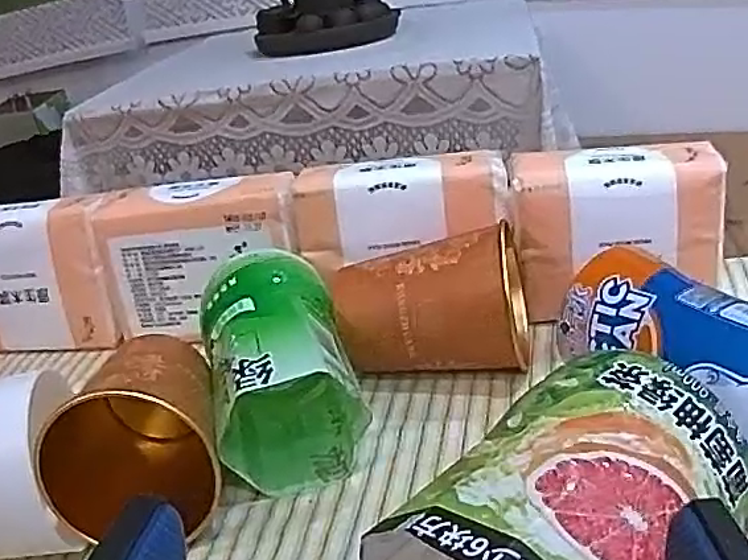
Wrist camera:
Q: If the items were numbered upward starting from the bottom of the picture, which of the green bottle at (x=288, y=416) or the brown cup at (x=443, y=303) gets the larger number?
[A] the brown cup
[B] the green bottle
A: [A]
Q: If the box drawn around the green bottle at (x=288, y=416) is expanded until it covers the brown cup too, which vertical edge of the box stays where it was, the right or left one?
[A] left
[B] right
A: [A]
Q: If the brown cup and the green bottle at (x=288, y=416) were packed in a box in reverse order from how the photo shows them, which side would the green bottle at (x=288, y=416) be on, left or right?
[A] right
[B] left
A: [A]
